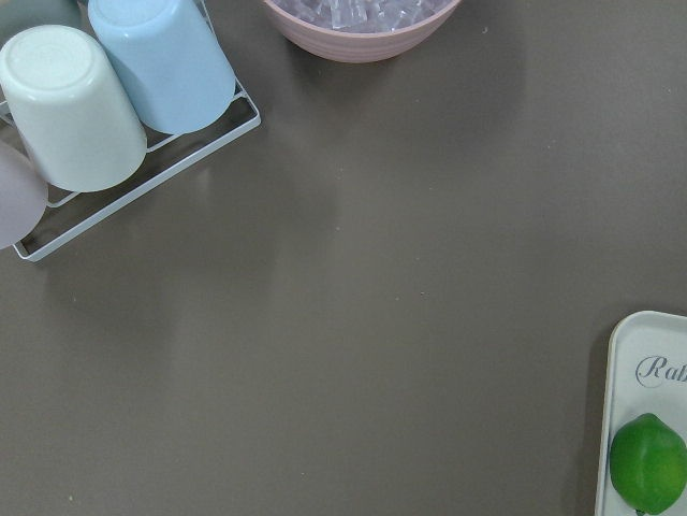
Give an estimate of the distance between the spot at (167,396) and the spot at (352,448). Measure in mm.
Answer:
approx. 153 millimeters
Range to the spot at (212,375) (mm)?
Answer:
approx. 403 millimeters
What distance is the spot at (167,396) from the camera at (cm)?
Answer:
approx. 39.9 centimeters
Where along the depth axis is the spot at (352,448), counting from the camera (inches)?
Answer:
approx. 15.7 inches
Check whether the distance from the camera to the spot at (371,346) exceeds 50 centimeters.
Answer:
no
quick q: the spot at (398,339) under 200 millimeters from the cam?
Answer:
no
